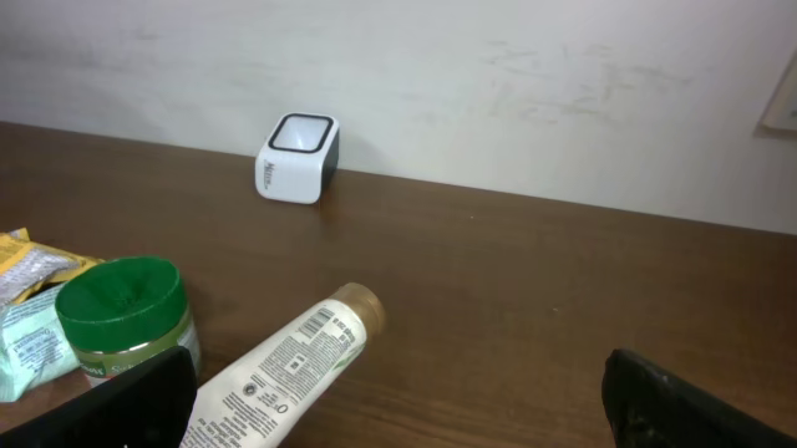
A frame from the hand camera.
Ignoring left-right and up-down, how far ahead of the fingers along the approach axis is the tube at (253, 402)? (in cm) 9.9 centimetres ahead.
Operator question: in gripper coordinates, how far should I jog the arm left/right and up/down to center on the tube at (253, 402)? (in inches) The gripper should go 3.3 inches left and 4.9 inches down.
